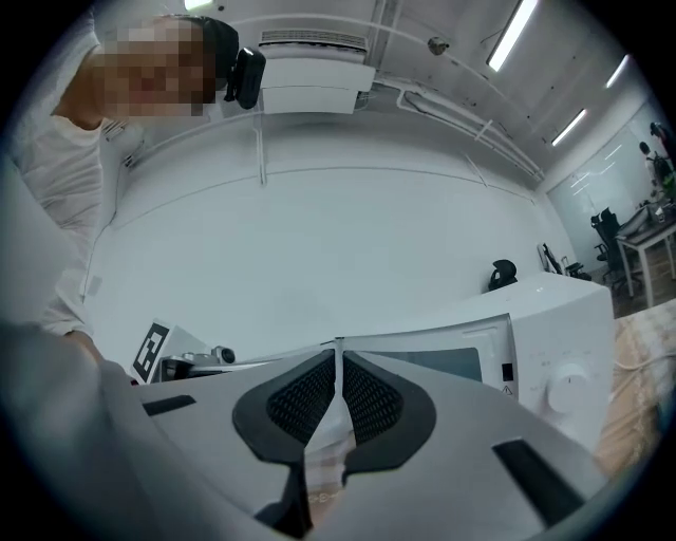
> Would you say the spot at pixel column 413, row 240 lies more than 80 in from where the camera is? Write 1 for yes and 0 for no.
0
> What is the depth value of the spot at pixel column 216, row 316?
about 0.71 m
